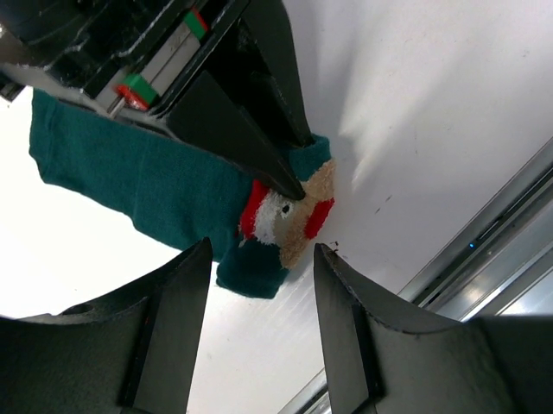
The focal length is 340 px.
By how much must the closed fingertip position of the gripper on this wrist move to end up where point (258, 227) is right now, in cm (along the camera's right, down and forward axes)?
(-0.2, -0.9, 0.7)

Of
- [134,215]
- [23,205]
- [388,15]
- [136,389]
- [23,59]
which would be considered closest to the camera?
[136,389]

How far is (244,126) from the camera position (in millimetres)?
114

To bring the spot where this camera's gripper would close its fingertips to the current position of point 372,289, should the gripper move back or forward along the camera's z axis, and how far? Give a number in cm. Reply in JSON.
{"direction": "back", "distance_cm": 5.6}

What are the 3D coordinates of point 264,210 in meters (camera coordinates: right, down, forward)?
(-0.005, 0.000, 0.155)

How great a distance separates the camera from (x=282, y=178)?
0.14 meters

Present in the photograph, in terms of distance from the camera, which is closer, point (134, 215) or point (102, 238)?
point (134, 215)

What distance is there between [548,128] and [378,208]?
7.3 centimetres

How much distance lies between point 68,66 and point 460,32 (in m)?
0.14

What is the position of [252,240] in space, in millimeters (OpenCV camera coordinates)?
(-11, 15, 159)

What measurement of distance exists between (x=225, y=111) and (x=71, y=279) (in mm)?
218

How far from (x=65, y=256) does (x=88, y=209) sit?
0.05m

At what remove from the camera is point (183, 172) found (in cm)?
17.9

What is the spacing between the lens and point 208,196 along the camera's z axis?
0.18m

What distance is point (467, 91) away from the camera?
140 mm

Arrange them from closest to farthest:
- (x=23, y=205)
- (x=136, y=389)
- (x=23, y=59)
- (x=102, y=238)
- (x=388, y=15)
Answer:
(x=136, y=389)
(x=23, y=59)
(x=388, y=15)
(x=102, y=238)
(x=23, y=205)

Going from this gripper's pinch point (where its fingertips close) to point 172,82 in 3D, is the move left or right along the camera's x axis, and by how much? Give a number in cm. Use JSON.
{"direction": "left", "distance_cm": 2.2}

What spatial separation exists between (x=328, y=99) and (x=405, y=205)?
0.06 m

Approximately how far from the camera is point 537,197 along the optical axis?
13.8 cm

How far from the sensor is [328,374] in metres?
0.11

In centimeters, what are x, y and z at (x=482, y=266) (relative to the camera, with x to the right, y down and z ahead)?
(9.2, 2.5, 14.9)

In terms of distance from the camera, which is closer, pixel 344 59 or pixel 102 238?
pixel 344 59

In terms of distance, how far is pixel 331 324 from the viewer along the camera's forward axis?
105 millimetres

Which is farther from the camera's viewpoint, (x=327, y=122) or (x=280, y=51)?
(x=327, y=122)

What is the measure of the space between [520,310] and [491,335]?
0.14m

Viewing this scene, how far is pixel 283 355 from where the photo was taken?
0.20 meters

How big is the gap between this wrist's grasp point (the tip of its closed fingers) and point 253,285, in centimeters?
2.5
